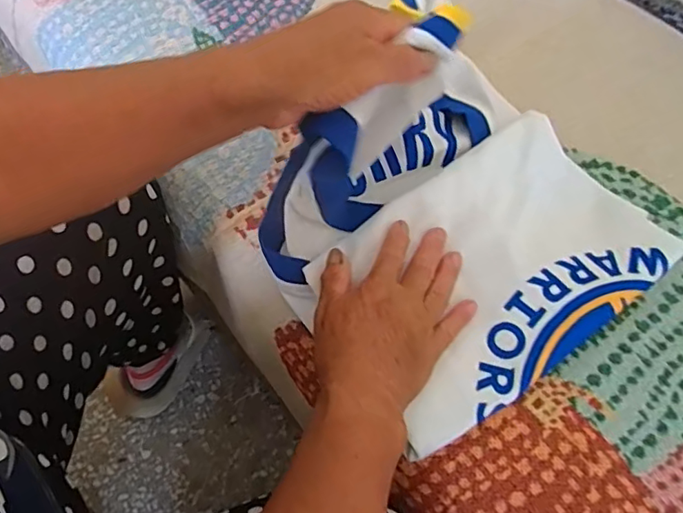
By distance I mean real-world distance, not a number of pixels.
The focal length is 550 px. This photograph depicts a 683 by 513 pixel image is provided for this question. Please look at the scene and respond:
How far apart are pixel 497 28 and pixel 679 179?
0.244m

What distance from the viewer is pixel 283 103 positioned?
0.314 meters

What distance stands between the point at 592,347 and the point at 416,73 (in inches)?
10.47

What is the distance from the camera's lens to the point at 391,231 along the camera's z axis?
45.2 centimetres

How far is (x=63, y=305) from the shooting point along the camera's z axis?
42.4 cm

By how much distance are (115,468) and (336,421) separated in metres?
0.572

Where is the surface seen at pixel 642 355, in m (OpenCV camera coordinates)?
(0.229, 0.077, 0.472)

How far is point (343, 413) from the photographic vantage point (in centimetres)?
33.6

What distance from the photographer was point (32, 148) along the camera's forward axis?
0.862 feet

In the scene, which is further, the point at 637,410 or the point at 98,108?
the point at 637,410

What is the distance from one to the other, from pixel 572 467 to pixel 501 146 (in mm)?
258

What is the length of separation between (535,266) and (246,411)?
0.507 metres

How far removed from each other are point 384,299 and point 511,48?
0.386m

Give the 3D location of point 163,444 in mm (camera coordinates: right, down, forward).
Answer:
(-264, 277, 783)

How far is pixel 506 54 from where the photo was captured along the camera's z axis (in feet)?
2.069

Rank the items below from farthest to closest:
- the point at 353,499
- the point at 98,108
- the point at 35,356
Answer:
the point at 35,356 → the point at 353,499 → the point at 98,108

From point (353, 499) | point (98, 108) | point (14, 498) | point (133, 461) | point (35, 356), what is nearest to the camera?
point (98, 108)

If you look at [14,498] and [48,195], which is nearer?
[48,195]

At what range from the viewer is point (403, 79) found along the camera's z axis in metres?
0.347

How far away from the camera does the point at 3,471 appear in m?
0.376

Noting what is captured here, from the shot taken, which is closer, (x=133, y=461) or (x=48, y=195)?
(x=48, y=195)

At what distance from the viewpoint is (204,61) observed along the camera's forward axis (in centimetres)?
29.2

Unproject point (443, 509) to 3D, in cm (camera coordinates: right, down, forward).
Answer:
(7.2, 18.8, 43.2)
